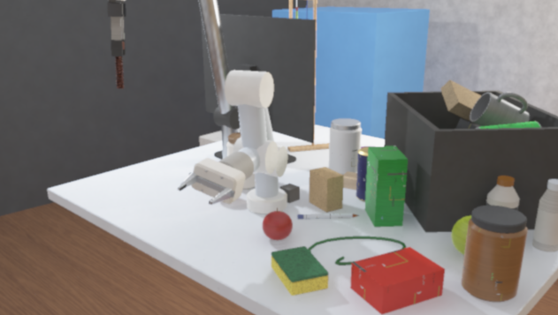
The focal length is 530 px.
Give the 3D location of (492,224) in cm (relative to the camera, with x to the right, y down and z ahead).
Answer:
(33.2, 10.5, 83.1)

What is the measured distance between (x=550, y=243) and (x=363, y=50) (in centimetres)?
185.4

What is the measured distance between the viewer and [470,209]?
110.4 centimetres

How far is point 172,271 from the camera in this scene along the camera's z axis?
100.67 inches

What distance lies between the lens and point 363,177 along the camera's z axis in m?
1.259

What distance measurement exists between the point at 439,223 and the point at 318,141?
72.0cm

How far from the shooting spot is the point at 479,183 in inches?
42.81

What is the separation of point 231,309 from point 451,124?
1277 mm

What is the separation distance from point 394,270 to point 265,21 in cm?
82.0

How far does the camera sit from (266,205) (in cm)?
119.8

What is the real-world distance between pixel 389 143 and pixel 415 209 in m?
0.272

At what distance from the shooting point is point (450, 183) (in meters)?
1.085

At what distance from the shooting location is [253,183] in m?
1.359

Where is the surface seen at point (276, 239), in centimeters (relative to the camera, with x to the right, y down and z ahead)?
(-0.5, 16.6, 107.1)

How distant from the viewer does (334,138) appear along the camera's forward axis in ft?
4.712

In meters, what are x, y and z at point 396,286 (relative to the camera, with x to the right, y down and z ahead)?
(0.185, 0.203, 0.831)

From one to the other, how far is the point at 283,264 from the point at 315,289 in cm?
7.2

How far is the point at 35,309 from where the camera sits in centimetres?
225.6

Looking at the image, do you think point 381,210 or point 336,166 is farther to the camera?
point 336,166
